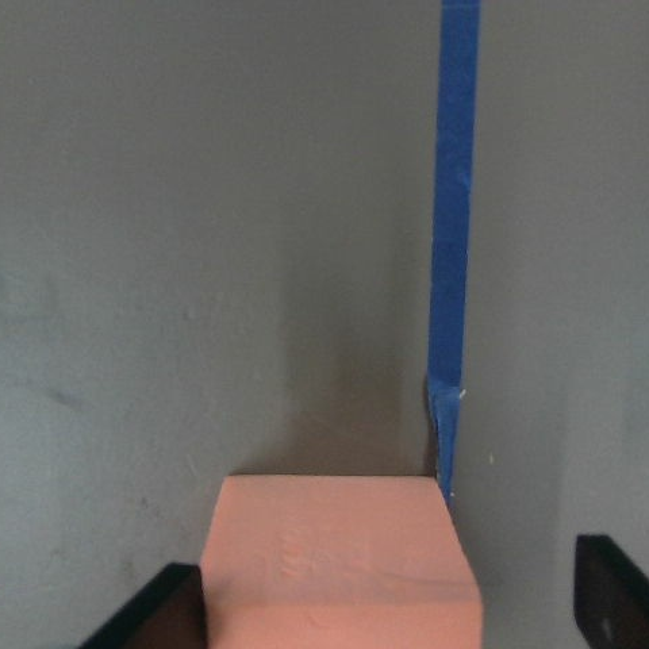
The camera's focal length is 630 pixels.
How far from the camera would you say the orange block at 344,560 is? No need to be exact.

138 mm from the camera.

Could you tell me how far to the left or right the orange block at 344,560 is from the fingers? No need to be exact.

9 mm left or so.

